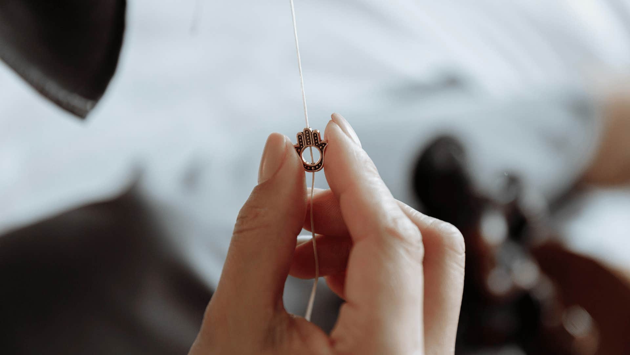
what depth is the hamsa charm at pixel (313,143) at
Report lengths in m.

About 0.147 metres.

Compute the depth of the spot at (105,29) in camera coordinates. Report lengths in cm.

About 19.9 centimetres.

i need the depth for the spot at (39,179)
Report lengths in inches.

About 8.0 inches.

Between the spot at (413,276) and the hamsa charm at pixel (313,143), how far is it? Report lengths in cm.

About 4.6 centimetres.

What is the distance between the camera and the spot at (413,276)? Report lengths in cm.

About 12.2 centimetres.

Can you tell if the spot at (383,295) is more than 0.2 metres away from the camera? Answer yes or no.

No.

